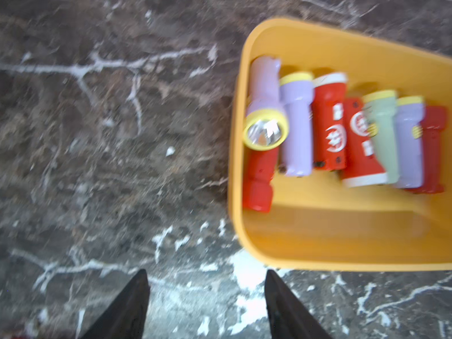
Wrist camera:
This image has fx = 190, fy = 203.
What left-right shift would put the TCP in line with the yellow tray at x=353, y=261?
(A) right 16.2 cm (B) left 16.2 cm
A
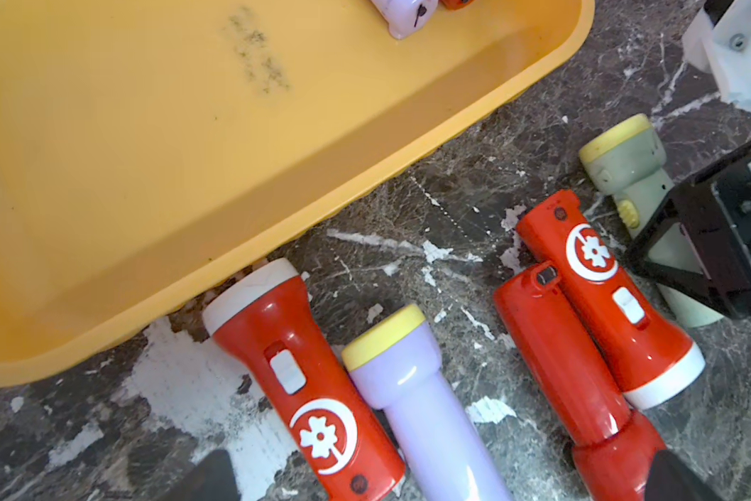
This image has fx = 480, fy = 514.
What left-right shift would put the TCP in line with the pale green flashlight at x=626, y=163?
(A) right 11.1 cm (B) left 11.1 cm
A
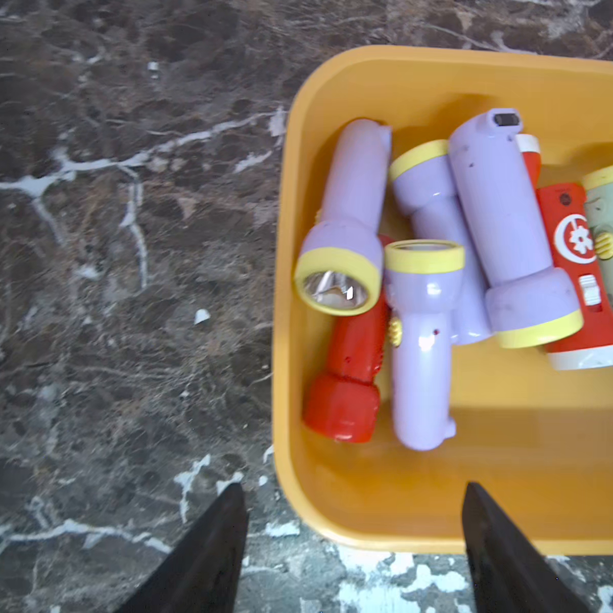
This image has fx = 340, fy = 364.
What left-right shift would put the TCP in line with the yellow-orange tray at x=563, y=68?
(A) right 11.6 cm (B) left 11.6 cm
A
